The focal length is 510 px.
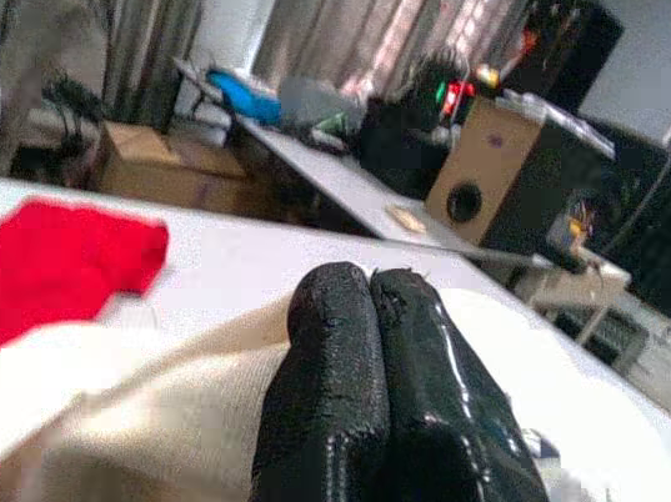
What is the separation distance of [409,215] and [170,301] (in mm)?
725

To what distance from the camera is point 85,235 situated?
19.07 inches

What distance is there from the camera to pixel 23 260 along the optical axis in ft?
1.388

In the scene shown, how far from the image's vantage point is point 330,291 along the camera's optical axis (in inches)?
3.21

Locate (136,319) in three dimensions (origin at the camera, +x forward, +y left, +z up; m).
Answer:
(0.455, 0.180, -0.062)

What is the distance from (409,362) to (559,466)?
0.391m

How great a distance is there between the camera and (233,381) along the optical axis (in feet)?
0.305

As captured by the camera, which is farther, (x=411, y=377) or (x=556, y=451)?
(x=556, y=451)

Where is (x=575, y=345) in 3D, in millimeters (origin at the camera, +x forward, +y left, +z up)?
(893, -421, -166)

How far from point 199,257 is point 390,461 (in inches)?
22.52

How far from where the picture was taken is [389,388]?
66 millimetres

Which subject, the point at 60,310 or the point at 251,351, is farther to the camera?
the point at 60,310

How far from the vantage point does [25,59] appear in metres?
1.041

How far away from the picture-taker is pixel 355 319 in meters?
0.075

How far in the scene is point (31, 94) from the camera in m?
1.065

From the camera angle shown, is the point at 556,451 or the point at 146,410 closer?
the point at 146,410

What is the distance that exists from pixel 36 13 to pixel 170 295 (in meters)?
0.929
